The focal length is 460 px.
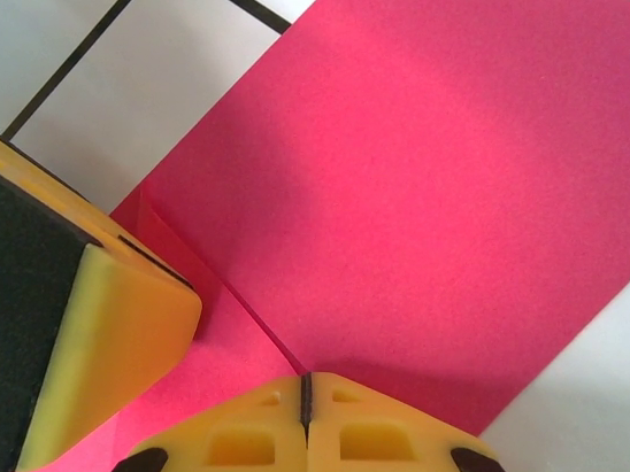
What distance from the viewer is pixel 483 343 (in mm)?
94

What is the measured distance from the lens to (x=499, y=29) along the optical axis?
0.106 meters

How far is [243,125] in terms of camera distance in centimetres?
11.3

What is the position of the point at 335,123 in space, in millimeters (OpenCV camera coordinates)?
(5, -27, 109)

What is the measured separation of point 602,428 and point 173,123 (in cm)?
11.7

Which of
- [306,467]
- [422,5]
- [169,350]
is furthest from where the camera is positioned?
[422,5]

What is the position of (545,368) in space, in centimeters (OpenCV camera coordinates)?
(4.6, 2.6, 9.1)

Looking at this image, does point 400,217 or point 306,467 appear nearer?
point 306,467

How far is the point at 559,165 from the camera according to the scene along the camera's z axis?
0.098 m

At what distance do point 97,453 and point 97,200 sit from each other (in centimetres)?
6.2

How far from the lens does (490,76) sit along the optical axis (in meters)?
0.104

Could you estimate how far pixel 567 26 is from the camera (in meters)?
0.103

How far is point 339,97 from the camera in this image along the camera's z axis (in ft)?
0.361

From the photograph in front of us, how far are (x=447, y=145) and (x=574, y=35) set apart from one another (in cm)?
3.7

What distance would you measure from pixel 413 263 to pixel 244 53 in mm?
69

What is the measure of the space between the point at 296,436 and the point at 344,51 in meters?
0.089

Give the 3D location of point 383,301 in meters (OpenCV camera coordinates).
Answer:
(0.015, 0.014, 0.099)

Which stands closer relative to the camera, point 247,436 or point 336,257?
point 247,436

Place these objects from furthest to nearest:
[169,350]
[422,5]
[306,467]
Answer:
1. [422,5]
2. [169,350]
3. [306,467]

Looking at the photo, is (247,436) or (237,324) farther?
(237,324)

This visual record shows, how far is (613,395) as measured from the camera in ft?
0.289

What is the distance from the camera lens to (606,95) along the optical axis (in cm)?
9.9

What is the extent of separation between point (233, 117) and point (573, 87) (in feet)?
0.257
